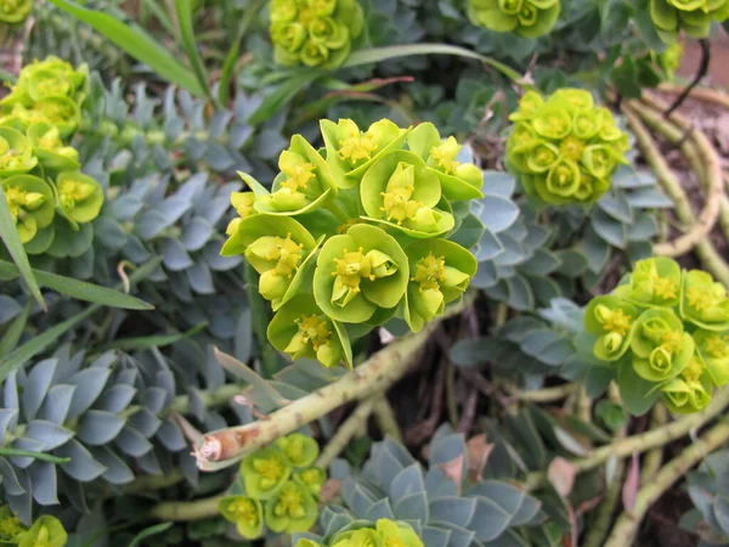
A grasp on the thick stem at (317,401) requires a jaw opening of about 10 millimeters.
A straight line from the thick stem at (317,401) to the green grass blade at (425,50) would be 181 millimeters long.
